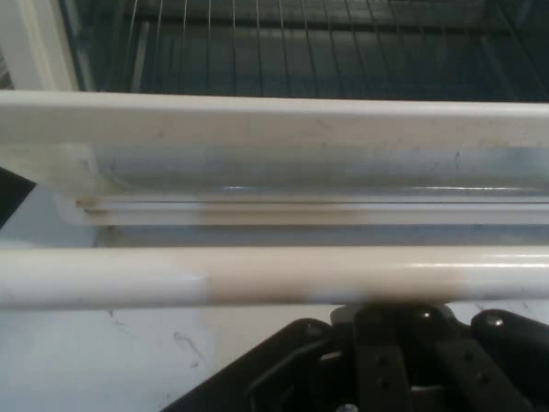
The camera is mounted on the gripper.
Query: Tell me the distance from the camera to the spot at (96, 232). Answer in cm. Tell me briefly.
Result: Maybe 42.0 centimeters.
Query: The spot at (131, 382) or the spot at (548, 45), which one's closer? Tell me briefly.
Result: Looks like the spot at (131, 382).
Query: The spot at (474, 37) or the spot at (276, 196), farther from camera? Answer in a sentence.
Result: The more distant is the spot at (474, 37).
Query: So how far away from us is the spot at (13, 319) in this picture? Answer in cm. Tell me briefly.
Result: Looks like 37.9 centimeters.
Query: How far do you reckon the spot at (548, 45) is from the spot at (96, 232)? Answer in cm. Tell me briefly.
Result: Close to 43.6 centimeters.
